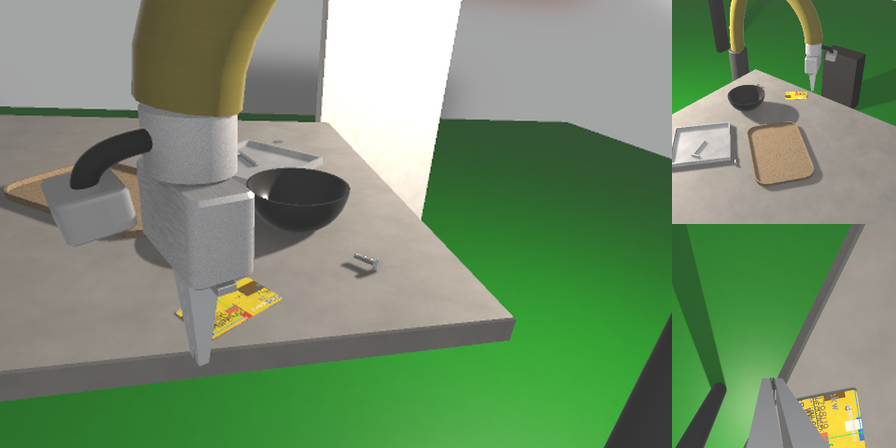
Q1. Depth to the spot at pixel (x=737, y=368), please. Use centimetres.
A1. 101.2

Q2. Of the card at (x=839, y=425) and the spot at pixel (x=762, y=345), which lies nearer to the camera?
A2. card at (x=839, y=425)

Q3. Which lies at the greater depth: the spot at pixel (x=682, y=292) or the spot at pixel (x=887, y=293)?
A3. spot at pixel (x=682, y=292)

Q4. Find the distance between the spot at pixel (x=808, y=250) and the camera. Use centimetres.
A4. 97.2

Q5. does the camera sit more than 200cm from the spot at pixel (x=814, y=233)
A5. nope

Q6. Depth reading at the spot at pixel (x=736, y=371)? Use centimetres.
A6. 101.4

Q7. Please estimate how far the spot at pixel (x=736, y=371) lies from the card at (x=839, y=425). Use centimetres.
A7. 92.7

